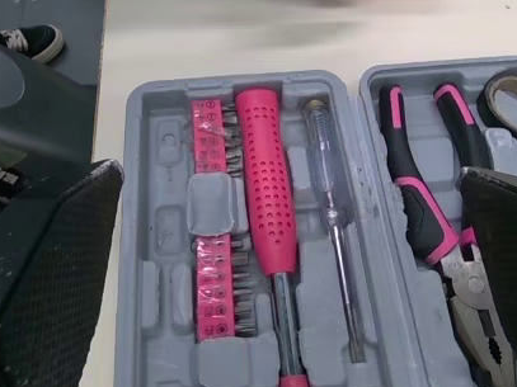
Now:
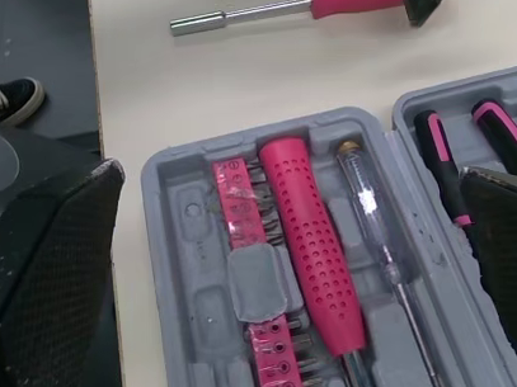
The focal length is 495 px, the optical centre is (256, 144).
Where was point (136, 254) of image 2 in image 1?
hidden
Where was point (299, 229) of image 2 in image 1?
[256, 165]
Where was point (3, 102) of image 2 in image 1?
[22, 44]
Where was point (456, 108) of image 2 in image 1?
[421, 88]
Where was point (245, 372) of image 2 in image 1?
[187, 275]
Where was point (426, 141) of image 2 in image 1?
[384, 109]
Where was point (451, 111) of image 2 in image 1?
[416, 89]
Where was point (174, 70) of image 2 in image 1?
[175, 18]
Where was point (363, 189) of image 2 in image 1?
[321, 143]
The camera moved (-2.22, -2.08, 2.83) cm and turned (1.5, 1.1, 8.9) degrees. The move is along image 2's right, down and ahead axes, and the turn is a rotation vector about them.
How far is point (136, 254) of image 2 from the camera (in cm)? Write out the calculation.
Same point in image 1: hidden, so can't triangulate
Estimated depth ~ 24.3 cm
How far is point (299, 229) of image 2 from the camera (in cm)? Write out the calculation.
Same point in image 1: (256, 165)
Lens distortion: small
Without the rotation = (256, 165) rotated by (-1.5, -1.1, -8.9) degrees = (251, 178)
Parallax in y = 178 - 229 = -51 px
Pixels from centre = 178 - 144 = 34 px
Depth = (focal length * move down - pixels from centre * move ahead) / parallax = (495 * (-2.08) - 34 * 2.83) / (-51) = (-1029.6 - 96.22) / (-51) = -1125.82 / (-51) = 22.1 cm
